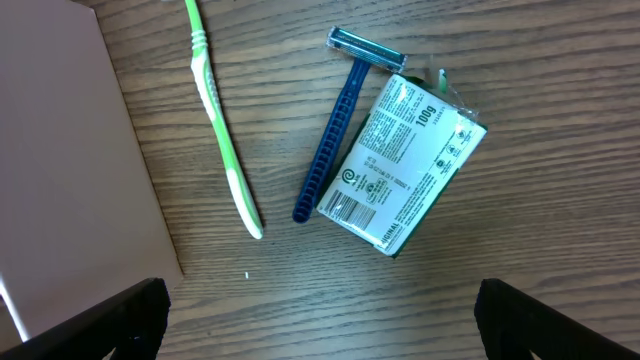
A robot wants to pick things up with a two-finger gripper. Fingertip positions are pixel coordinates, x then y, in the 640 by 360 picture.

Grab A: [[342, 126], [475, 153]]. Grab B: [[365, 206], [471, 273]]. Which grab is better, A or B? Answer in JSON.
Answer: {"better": "A", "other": "finger_hits_object"}

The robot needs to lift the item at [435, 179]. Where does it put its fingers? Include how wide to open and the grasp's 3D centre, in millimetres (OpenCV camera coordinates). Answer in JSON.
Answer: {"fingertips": [[334, 130], [448, 197]], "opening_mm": 79, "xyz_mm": [44, -8, 192]}

